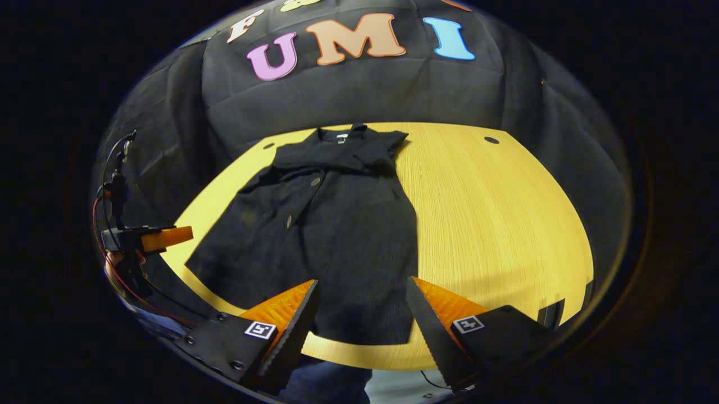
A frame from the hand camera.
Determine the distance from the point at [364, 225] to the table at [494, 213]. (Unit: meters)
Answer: 0.204 meters
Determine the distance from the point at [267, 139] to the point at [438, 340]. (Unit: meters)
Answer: 0.961 meters
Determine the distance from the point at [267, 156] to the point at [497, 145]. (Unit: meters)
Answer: 0.737 meters
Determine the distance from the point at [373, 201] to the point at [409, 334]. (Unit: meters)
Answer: 0.216 meters
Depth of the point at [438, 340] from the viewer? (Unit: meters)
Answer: 0.070 meters
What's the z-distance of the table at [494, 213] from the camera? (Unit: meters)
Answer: 0.226 meters
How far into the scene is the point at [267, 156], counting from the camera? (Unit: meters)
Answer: 0.541 meters
